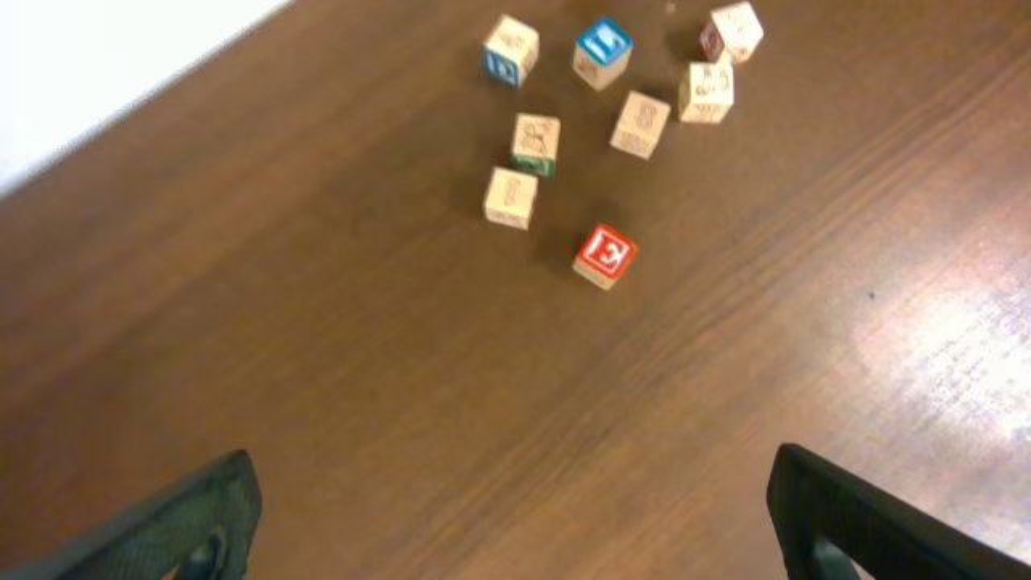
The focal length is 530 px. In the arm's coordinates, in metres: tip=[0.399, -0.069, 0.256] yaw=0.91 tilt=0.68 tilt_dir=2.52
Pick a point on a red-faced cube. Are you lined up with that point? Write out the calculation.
Red-faced cube: at (606, 252)
Going straight down, the gripper lands at: (527, 427)
Gap right in the picture ≈ 0.052 m
Gap up in the picture ≈ 0.114 m
Picture right, in the arm's axes = (cos(yaw), sin(yaw)) = (cos(0.91), sin(0.91)) = (0.614, 0.790)
Picture up, in the arm's axes = (-sin(yaw), cos(yaw)) = (-0.790, 0.614)
Move = gap right * picture right + gap up * picture up = 0.052 * (0.614, 0.790) + 0.114 * (-0.790, 0.614) = (-0.058, 0.111) m
Goal = tip + move = (0.399, -0.069) + (-0.058, 0.111) = (0.341, 0.042) m
Length of the move = sqrt((-0.058)^2 + 0.111^2) = 0.125 m
Lined up (within 0.02 m)? 0.125 >= 0.02, so no
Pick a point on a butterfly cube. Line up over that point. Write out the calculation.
Butterfly cube: at (603, 45)
Going straight down, the gripper lands at: (527, 427)
Gap right in the picture ≈ 0.054 m
Gap up in the picture ≈ 0.269 m
Picture right, in the arm's axes = (cos(yaw), sin(yaw)) = (cos(0.91), sin(0.91)) = (0.614, 0.790)
Picture up, in the arm's axes = (-sin(yaw), cos(yaw)) = (-0.790, 0.614)
Move = gap right * picture right + gap up * picture up = 0.054 * (0.614, 0.790) + 0.269 * (-0.790, 0.614) = (-0.179, 0.208) m
Goal = tip + move = (0.399, -0.069) + (-0.179, 0.208) = (0.220, 0.139) m
Length of the move = sqrt((-0.179)^2 + 0.208^2) = 0.274 m
Lined up already (within 0.02 m)? 0.274 >= 0.02, so no
